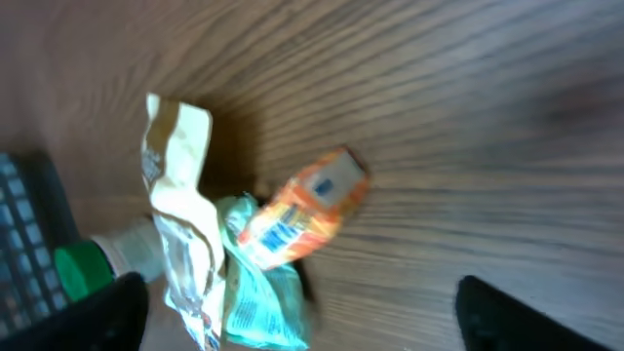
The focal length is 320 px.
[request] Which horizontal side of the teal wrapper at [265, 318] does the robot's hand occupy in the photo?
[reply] right
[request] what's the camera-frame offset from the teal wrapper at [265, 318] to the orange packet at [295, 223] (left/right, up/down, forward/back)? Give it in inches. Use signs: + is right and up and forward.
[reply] [0.9, 3.0, -2.5]
